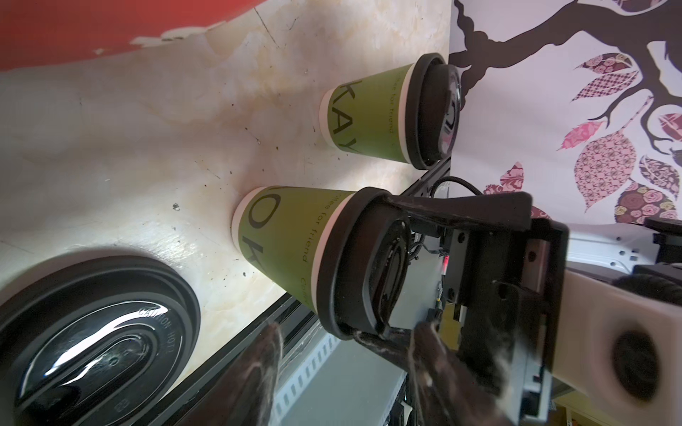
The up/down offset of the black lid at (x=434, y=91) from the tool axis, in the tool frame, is 78 millimetres up.
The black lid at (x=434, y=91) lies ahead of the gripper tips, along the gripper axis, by 129 millimetres.
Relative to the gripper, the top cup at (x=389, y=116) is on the right.
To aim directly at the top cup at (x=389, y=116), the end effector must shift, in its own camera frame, up.
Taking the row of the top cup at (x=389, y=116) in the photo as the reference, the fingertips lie below it.
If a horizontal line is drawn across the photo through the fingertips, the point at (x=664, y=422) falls below it.
